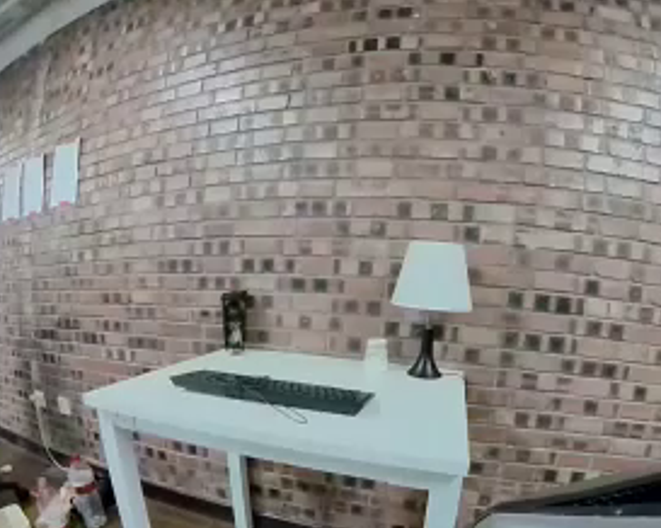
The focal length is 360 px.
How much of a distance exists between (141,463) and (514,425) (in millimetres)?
1616

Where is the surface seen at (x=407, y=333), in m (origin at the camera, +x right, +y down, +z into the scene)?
(0.235, 0.205, 1.088)

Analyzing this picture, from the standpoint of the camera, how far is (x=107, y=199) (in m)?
1.536

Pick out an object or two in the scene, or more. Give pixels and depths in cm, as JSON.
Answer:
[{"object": "keyboard", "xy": [272, 396], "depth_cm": 70.5}]

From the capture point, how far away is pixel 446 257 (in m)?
0.891

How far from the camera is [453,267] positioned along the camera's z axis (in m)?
0.888

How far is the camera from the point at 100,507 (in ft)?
4.056

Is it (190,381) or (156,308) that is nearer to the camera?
(190,381)

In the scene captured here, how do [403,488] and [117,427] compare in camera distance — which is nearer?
[117,427]

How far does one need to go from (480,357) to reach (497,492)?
1.559 ft

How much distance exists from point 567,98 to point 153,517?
2.226 meters

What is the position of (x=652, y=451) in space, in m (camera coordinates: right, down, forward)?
(1.029, 0.536, 0.783)

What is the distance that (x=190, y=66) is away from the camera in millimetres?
1431

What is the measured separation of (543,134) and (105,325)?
180.0 cm

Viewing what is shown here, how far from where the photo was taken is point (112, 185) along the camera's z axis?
1531mm

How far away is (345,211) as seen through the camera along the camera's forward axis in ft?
3.868

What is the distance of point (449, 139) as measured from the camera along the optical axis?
3.572 ft

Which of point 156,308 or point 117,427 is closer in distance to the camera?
point 117,427
